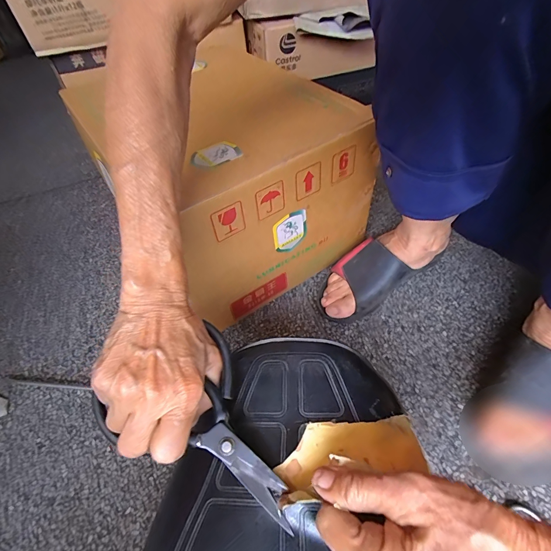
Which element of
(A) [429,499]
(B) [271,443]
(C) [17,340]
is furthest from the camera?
(C) [17,340]

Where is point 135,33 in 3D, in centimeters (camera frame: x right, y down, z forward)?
(-9.4, -16.3, 22.1)

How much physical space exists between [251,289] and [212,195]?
172 millimetres

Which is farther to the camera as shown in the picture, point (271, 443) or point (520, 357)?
point (520, 357)

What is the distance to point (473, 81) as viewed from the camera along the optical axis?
196 mm

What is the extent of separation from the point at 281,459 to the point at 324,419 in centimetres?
4.5

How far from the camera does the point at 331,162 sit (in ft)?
1.305

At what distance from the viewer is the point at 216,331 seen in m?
0.286

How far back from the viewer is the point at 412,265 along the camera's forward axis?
466 mm

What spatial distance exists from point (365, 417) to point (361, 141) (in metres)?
0.315

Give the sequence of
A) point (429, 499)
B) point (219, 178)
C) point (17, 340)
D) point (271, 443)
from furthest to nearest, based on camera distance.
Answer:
point (17, 340)
point (219, 178)
point (271, 443)
point (429, 499)

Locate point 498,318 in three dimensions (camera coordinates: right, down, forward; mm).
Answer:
(326, 63, 479)

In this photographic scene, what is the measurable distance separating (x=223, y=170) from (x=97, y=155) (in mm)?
217

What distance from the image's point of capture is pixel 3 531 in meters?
0.359

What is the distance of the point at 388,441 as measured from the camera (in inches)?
10.20

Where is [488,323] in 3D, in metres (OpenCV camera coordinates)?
(0.309, 0.069, 0.475)

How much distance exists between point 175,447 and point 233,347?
254mm

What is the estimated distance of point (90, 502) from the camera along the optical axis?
1.211 ft

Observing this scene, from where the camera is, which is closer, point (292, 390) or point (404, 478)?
point (404, 478)

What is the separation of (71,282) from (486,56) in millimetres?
633

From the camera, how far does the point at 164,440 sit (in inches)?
8.64

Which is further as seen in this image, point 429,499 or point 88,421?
point 88,421

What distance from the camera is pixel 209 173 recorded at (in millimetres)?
349
